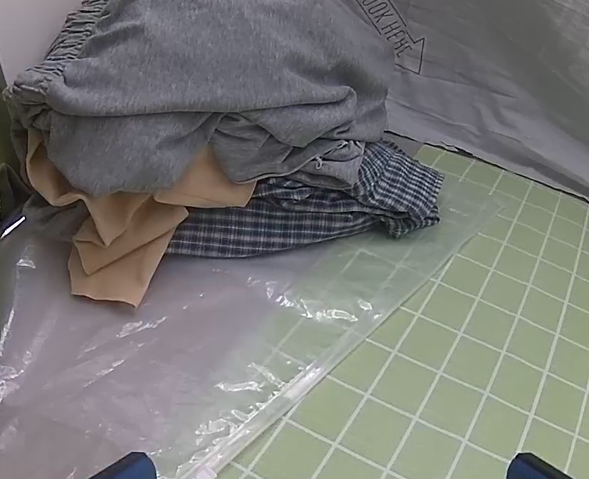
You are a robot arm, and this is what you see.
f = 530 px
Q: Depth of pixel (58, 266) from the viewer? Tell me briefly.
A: Pixel (58, 266) appears at a camera distance of 0.448 metres.
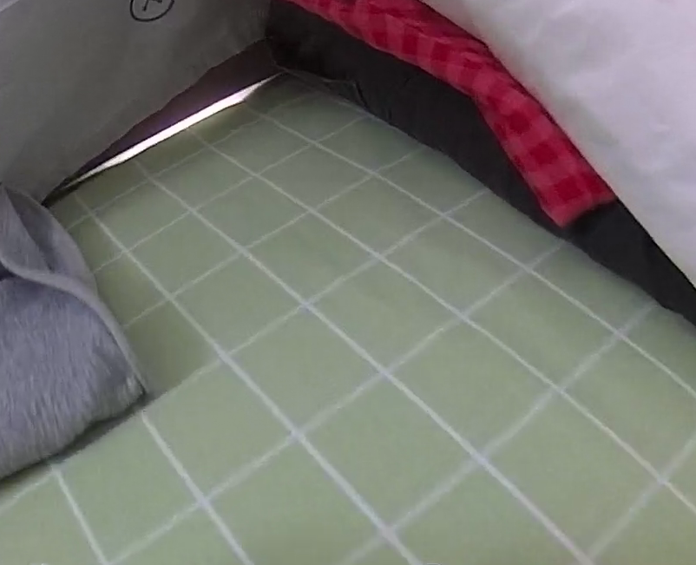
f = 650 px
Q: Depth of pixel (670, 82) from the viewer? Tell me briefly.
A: Pixel (670, 82) appears at a camera distance of 0.178 metres.
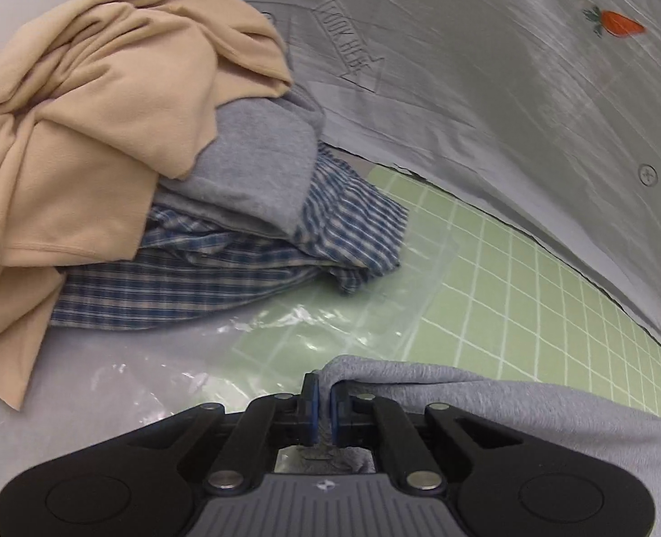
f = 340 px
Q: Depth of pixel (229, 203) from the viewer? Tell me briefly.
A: Pixel (229, 203) appears at a camera distance of 0.168 metres.
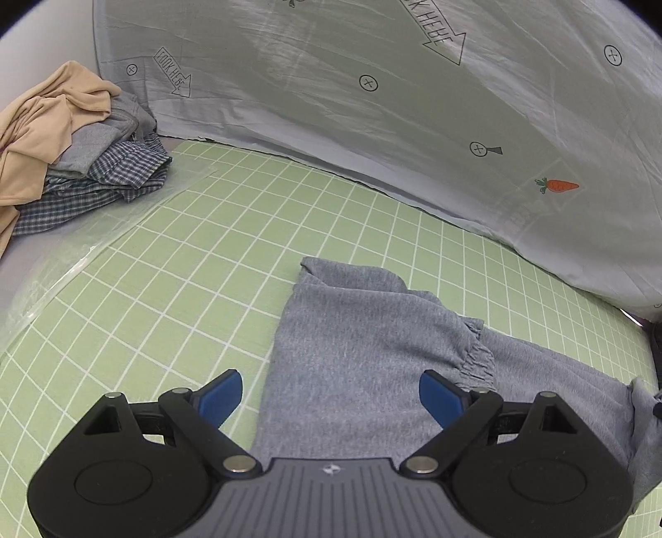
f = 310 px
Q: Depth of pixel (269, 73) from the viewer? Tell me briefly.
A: Pixel (269, 73) appears at a camera distance of 0.395 metres.
